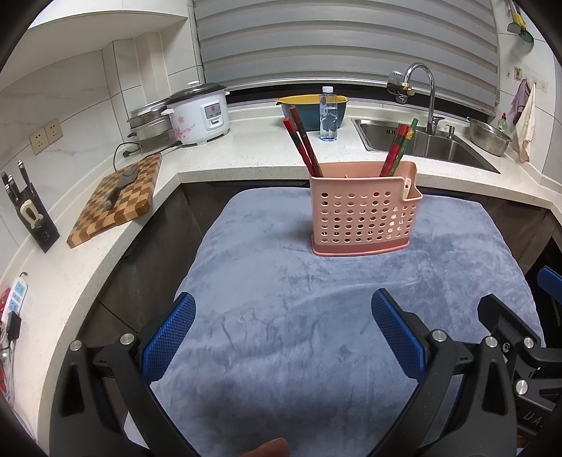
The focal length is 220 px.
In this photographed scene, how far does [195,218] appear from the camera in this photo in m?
0.727

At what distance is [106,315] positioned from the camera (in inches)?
13.33

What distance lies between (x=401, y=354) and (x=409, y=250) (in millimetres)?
327

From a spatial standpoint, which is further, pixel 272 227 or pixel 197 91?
pixel 197 91

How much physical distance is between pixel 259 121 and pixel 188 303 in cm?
98.2

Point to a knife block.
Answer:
[28,211]

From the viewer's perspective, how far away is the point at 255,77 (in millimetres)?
886

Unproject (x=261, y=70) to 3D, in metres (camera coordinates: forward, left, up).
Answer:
(0.855, 0.099, 0.779)

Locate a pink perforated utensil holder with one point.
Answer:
[364,218]

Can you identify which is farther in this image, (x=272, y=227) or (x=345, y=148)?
(x=345, y=148)

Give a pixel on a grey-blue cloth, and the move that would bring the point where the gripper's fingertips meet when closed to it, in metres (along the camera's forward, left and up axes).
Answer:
[299, 316], offset (0.152, -0.025, -0.088)

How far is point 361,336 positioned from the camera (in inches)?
9.73

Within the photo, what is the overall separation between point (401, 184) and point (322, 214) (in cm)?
12.8

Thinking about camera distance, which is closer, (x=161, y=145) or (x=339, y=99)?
(x=339, y=99)

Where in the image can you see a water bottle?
(328, 113)

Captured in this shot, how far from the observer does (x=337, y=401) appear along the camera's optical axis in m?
0.186

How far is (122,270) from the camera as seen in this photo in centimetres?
40.5

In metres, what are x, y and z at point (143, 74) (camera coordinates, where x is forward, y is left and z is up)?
(0.748, 0.734, 0.817)

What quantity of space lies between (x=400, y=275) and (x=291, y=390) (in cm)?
24.1

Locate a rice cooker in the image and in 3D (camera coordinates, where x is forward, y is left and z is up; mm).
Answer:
(200,114), at (676, 297, 416)

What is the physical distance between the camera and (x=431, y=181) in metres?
0.469

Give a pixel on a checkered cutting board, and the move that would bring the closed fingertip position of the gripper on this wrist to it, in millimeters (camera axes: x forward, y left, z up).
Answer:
(116, 200), offset (329, 450, 109)

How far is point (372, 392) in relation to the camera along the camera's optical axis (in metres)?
0.187
